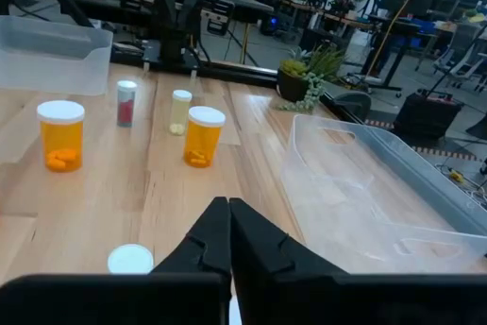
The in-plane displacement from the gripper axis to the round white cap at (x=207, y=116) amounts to 0.5cm left and 2.6cm down.
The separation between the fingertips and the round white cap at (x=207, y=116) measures 25.0cm.
